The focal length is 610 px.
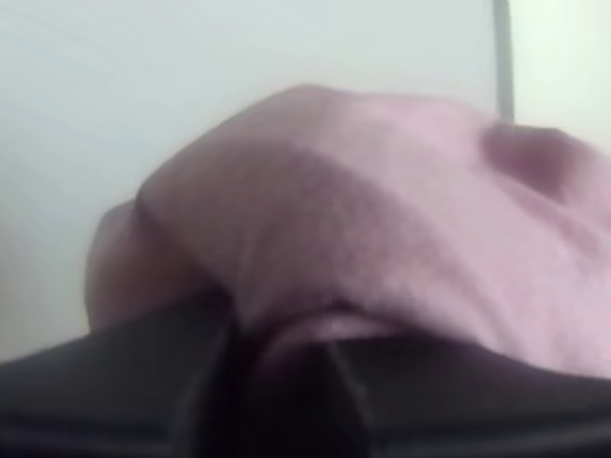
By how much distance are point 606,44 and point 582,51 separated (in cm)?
5.2

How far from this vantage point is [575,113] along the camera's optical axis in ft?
2.192

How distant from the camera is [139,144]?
1.450 feet

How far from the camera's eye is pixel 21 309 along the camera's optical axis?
45.6cm

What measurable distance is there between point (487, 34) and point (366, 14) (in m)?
0.146

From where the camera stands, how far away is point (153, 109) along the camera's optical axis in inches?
17.11

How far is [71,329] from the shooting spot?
1.598 ft

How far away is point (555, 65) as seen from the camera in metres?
0.617

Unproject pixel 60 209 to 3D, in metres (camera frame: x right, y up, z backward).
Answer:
(-0.186, 0.011, -0.435)

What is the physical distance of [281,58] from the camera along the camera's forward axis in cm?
46.4

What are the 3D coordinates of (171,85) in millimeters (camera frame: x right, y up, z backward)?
(-100, 106, -433)

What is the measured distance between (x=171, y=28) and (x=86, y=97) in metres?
0.079

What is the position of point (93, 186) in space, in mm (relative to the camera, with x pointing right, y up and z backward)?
(-161, 29, -440)

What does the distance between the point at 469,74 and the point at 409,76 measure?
0.075 meters

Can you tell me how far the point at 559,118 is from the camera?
2.155 ft

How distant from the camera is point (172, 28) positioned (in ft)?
1.354

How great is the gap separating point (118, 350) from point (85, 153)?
394 millimetres
